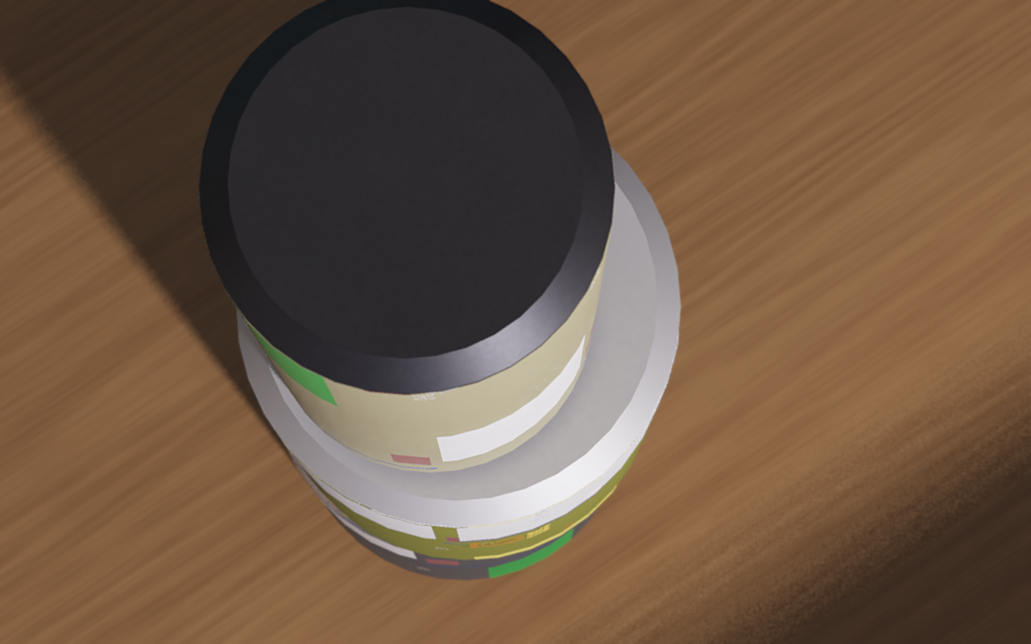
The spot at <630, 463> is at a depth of 65 cm.
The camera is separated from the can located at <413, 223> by 43 cm.
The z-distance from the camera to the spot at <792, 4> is 79 cm.
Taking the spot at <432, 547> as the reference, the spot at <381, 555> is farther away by 12 cm.
